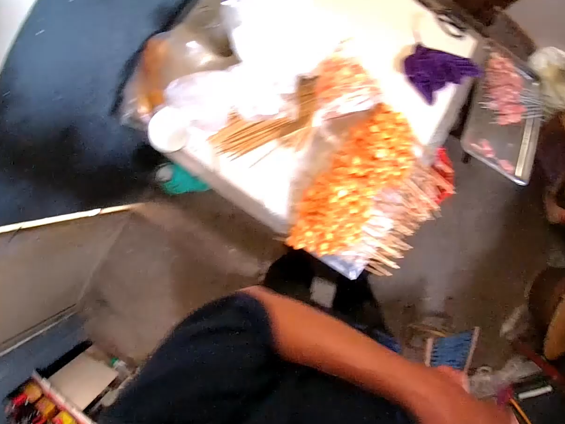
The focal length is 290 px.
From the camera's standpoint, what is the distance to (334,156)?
26.66 inches

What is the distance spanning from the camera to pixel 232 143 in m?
0.720

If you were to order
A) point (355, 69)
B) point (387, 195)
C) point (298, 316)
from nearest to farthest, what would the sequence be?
point (298, 316)
point (355, 69)
point (387, 195)

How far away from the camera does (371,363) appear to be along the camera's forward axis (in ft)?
0.700

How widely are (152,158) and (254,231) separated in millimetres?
543

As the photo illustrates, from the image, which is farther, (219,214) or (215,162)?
(219,214)

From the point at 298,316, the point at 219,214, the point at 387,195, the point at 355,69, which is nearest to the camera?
the point at 298,316

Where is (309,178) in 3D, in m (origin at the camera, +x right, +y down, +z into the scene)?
(0.067, -0.081, 0.704)

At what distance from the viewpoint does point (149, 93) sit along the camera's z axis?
2.190 feet

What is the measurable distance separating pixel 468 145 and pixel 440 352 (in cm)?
79.7

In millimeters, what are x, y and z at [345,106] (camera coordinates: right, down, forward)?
(151, -248, 635)

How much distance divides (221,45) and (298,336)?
0.649 metres

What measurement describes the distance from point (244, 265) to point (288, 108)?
850 mm

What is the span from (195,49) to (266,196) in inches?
17.06

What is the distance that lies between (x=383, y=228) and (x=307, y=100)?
0.368 meters

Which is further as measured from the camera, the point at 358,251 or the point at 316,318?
the point at 358,251

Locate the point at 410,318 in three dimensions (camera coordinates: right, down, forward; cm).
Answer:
(59.5, 49.6, 118.0)

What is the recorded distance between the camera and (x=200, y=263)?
1326mm

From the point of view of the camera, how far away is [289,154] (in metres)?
0.689

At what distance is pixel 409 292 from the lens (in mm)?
1173

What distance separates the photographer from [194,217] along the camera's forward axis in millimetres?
1247

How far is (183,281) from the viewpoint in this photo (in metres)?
1.354
